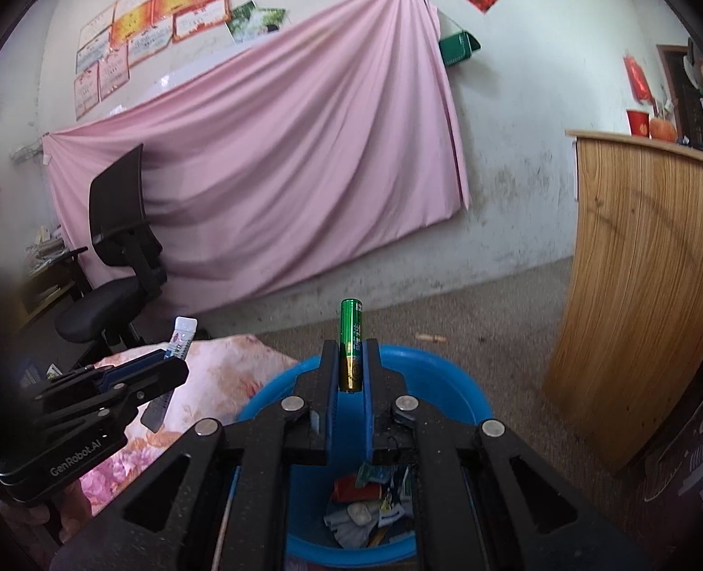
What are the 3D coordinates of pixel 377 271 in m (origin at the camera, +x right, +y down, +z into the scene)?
(0.112, -0.060, 1.182)

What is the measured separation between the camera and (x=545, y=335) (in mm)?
852

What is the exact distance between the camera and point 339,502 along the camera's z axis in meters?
0.352

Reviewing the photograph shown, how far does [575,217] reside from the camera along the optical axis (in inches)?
46.38

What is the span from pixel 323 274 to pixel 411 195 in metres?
0.478

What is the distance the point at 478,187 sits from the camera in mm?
1071

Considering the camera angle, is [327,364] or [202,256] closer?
[327,364]

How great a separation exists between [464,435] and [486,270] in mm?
1332

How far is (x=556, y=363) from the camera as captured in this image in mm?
570

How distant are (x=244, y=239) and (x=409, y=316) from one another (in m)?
0.737

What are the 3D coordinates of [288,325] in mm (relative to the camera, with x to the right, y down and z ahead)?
(-286, 185, 1247)

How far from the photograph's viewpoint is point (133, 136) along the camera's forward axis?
728 millimetres

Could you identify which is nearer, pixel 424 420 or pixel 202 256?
pixel 424 420

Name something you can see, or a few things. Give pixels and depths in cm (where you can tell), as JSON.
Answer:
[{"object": "black office chair", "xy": [111, 306], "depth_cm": 58.1}, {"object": "sachet", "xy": [182, 335]}, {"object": "pink sheet", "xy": [263, 182], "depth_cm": 93.2}, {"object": "green battery", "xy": [350, 341], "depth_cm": 11.7}, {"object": "wooden counter", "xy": [635, 282]}]

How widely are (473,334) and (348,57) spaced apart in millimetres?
1127

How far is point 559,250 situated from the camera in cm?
125.1

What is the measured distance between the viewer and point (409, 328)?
3.587 ft

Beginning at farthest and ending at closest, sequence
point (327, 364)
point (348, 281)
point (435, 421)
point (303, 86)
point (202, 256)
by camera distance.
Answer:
1. point (348, 281)
2. point (202, 256)
3. point (303, 86)
4. point (327, 364)
5. point (435, 421)
